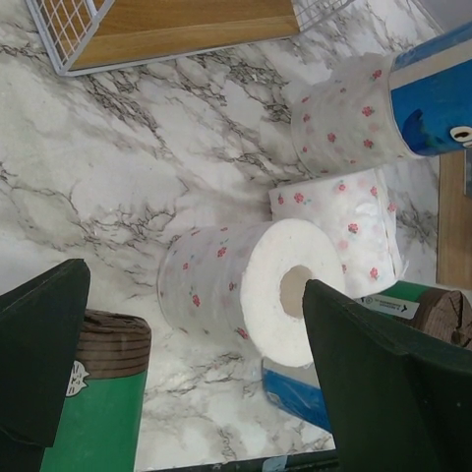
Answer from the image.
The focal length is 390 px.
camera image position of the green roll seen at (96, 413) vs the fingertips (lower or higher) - lower
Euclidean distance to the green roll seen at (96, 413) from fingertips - 4.1 in
